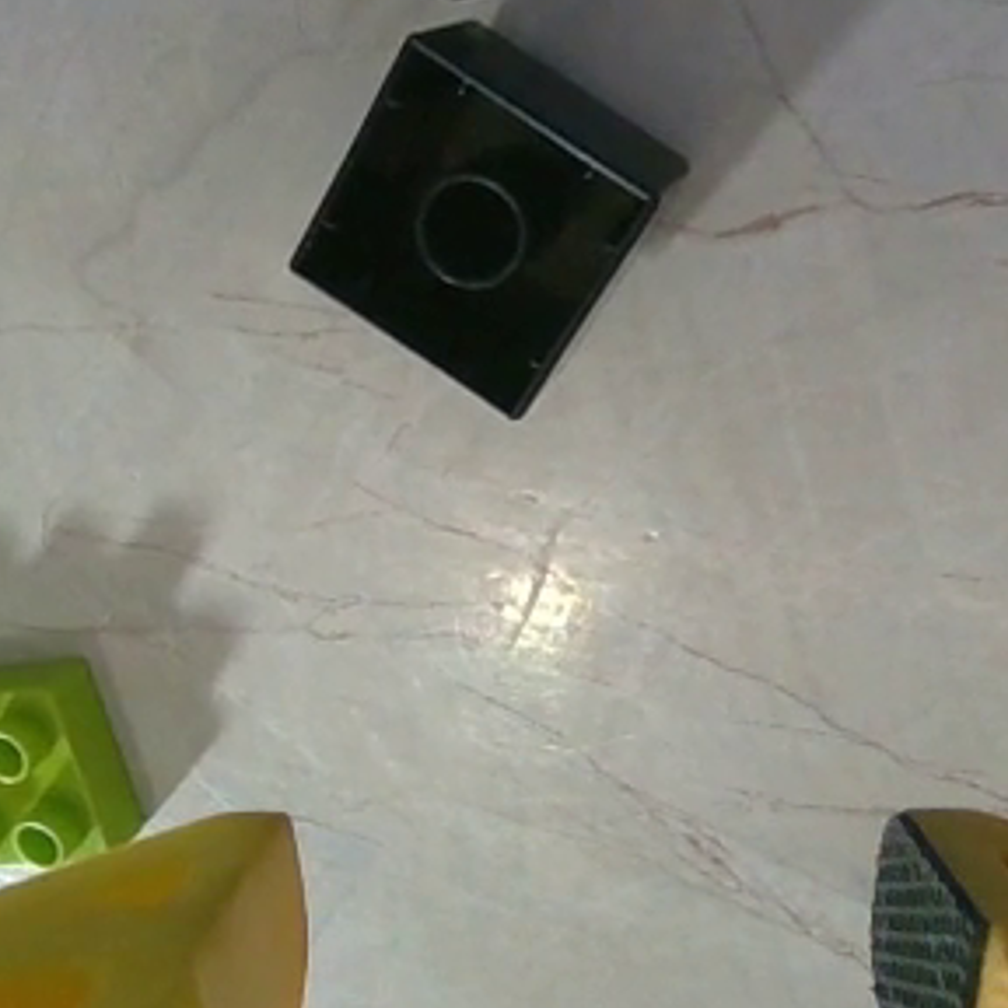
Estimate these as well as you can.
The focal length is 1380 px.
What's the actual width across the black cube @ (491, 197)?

Approximately 3.1 cm.

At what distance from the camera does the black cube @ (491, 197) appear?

15.0 cm from the camera.

